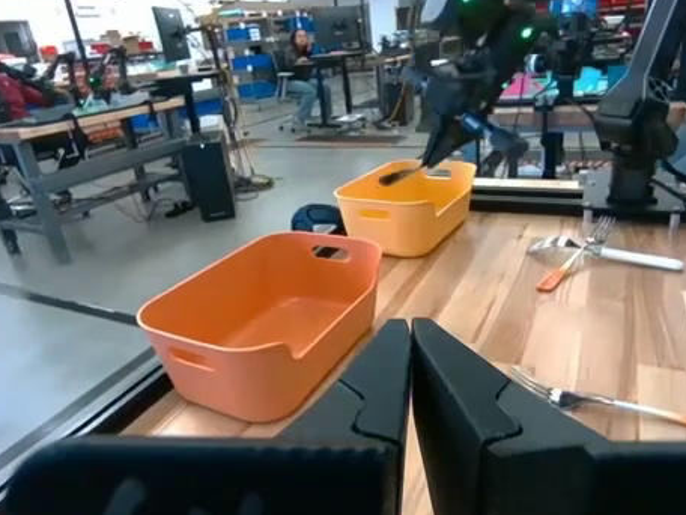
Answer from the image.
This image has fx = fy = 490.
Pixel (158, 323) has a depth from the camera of 0.42 m.
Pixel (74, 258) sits 3.25 m from the camera.
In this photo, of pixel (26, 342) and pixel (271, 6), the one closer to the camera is pixel (26, 342).
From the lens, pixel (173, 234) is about 3.46 m away.
